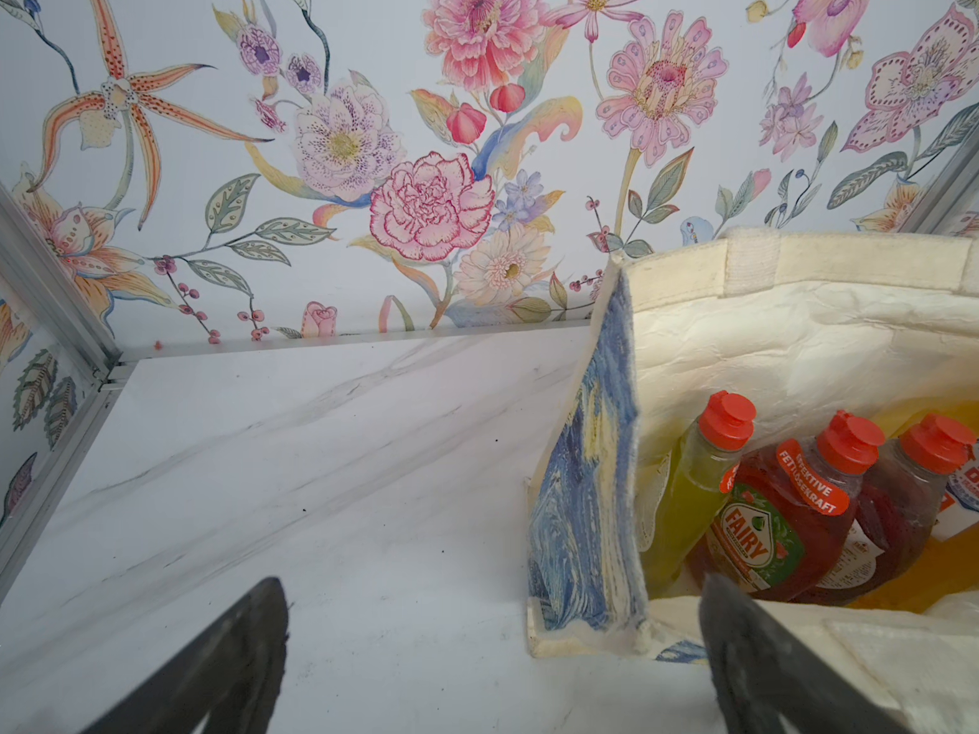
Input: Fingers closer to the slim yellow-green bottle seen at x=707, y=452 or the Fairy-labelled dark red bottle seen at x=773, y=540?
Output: Should be the slim yellow-green bottle.
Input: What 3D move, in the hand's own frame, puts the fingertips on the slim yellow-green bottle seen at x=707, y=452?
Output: It's 133 mm right, 78 mm down and 150 mm forward.
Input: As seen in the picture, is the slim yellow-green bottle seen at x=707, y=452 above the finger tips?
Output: Yes.
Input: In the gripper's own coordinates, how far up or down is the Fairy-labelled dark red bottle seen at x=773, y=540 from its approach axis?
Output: Shift 153 mm down.
